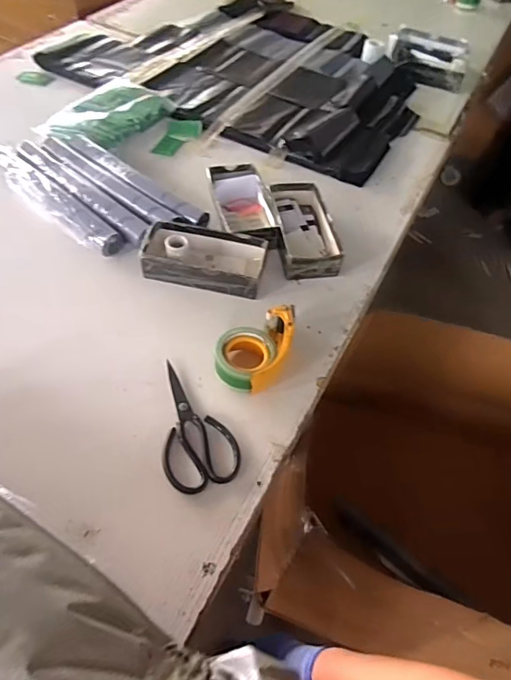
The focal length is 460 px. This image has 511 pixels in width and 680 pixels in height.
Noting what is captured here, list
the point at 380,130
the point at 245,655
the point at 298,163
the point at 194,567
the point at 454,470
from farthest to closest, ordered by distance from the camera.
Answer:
1. the point at 454,470
2. the point at 380,130
3. the point at 298,163
4. the point at 194,567
5. the point at 245,655

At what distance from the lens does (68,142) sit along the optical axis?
3.410 feet

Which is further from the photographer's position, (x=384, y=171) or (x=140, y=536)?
(x=384, y=171)

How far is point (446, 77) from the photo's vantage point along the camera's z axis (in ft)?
4.71

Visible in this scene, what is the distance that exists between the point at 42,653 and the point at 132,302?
1.846 feet

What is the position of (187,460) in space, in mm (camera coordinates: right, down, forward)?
(-94, 167, 642)

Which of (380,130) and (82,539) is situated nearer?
(82,539)

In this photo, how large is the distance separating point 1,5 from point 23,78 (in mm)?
1072

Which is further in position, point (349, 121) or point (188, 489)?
point (349, 121)

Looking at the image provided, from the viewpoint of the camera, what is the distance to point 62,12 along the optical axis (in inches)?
77.44

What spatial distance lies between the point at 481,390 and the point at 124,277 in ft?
3.76

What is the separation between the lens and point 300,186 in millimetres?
983

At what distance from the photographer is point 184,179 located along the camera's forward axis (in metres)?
1.07

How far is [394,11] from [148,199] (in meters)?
1.52

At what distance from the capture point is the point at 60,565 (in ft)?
1.50

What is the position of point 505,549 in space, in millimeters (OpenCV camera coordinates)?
(773, 647, 1419)

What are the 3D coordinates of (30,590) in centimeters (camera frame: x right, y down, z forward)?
(-20.7, 23.1, 42.6)

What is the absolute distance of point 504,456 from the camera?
143.3cm

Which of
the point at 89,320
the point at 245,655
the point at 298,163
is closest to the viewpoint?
the point at 245,655

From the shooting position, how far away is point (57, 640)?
0.41 metres

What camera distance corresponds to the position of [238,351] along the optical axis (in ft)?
2.52

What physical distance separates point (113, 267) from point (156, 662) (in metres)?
0.66

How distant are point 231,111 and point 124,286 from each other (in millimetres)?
636
